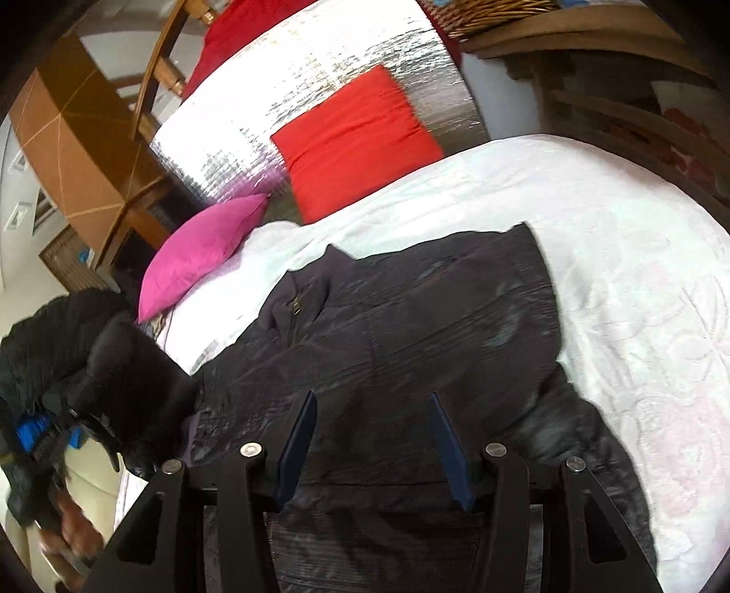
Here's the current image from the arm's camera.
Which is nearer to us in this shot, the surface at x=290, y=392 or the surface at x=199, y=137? The surface at x=290, y=392.
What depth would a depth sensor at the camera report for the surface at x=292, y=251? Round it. Approx. 54 cm.
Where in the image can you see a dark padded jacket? x=411, y=347
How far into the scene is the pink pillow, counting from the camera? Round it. Approx. 49 cm.
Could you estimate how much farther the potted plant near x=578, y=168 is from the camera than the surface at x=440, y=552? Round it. I don't see the potted plant anywhere in the frame.
